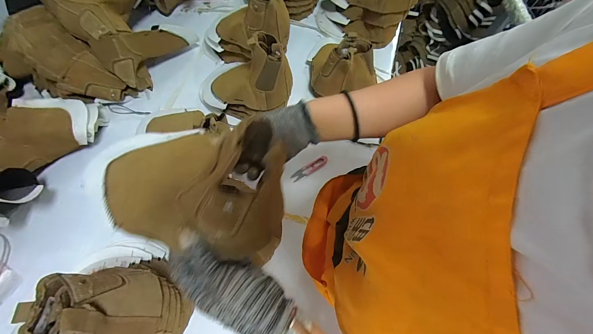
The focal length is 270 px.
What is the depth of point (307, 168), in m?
0.66
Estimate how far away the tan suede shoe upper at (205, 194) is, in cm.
29.8
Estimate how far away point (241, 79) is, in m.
0.59
